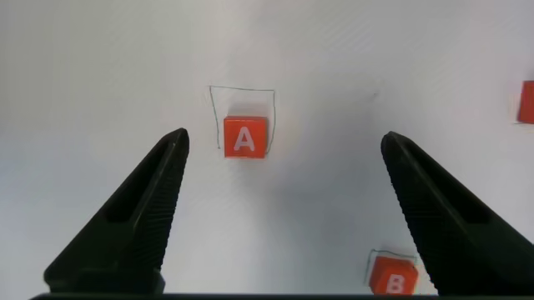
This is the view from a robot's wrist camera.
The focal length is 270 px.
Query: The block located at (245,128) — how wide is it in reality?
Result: It measures about 3.0 cm.
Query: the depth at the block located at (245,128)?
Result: Roughly 19.3 cm.
